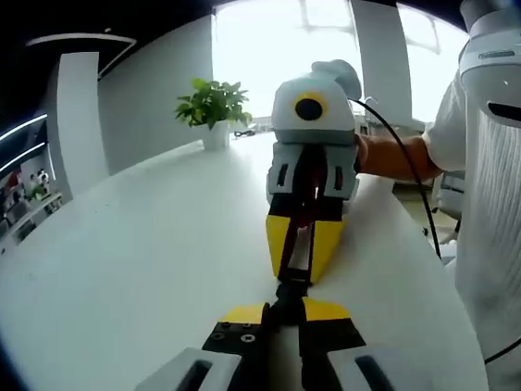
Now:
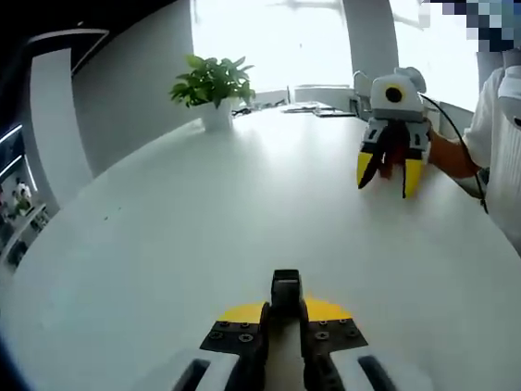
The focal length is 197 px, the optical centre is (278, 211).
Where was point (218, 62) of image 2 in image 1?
[219, 85]
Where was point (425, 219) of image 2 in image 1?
hidden
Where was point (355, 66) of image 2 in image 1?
[367, 92]
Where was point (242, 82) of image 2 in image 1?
[234, 106]
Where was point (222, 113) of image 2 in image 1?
[218, 135]
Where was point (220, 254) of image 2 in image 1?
[139, 242]
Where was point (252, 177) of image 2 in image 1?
[197, 193]
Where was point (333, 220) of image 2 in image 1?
[220, 230]
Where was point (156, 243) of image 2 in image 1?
[114, 231]
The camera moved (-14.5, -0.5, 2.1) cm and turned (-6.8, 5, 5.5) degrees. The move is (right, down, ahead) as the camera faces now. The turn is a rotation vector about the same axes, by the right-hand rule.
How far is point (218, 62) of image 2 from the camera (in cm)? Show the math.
In image 1: (219, 85)
Lens distortion: too large to triangulate
Estimated depth ≈ 63.7 cm
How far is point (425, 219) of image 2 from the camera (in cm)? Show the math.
In image 1: hidden, so can't triangulate
Estimated depth ≈ 17.9 cm
